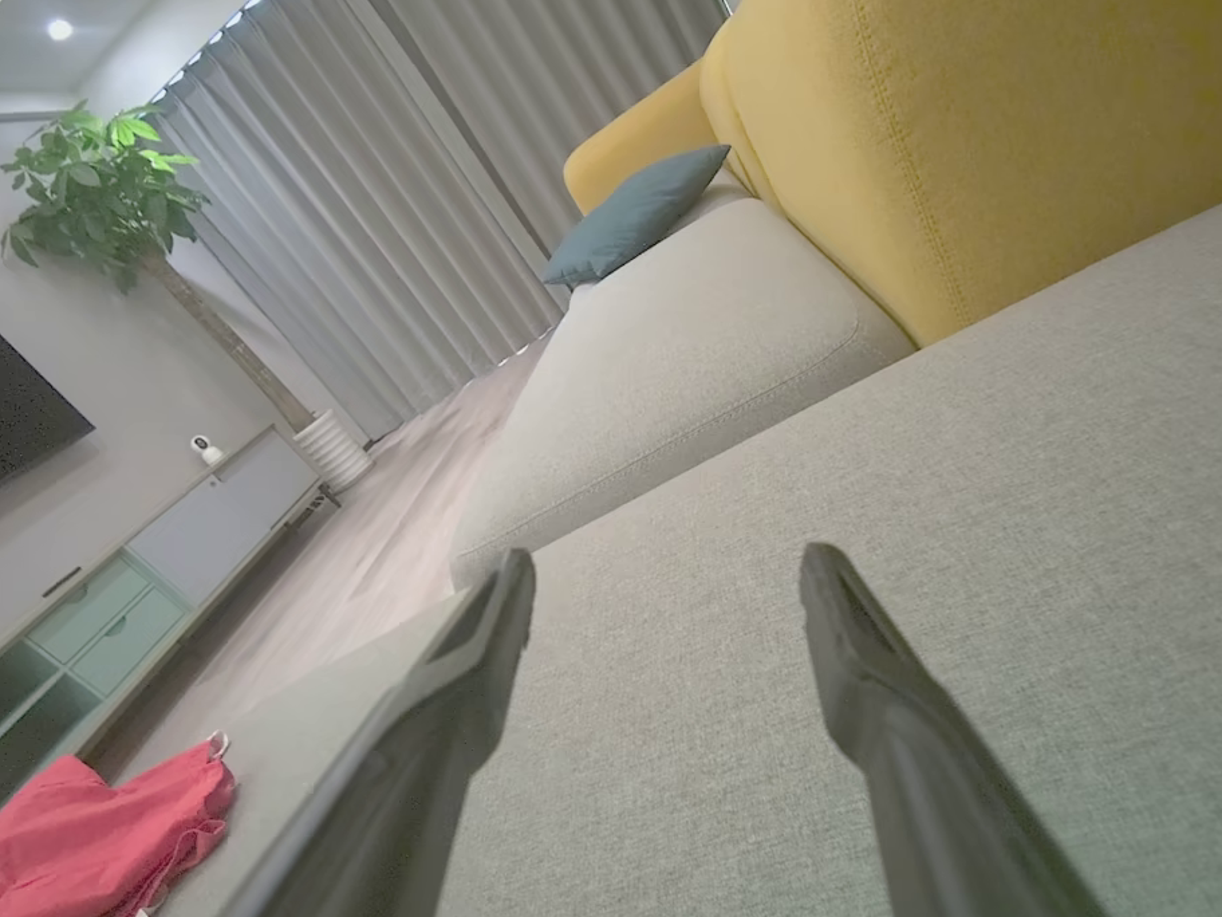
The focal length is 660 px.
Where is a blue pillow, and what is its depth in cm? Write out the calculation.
Location: (623, 228)
Endpoints: (563, 283), (711, 146)
Size in pixels = √((711 − 563)² + (283 − 146)²) = 202 px
True size ≈ 50.7 cm
Depth = focal length × true size ÷ size in pixels = 660 × 50.7 ÷ 202 = 165.7 cm
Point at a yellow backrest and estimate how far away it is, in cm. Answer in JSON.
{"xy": [981, 128], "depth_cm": 45.7}
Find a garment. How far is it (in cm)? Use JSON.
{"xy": [87, 845], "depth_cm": 42.9}
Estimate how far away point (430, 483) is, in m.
2.57
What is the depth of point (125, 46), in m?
3.15
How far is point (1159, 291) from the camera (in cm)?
33.4
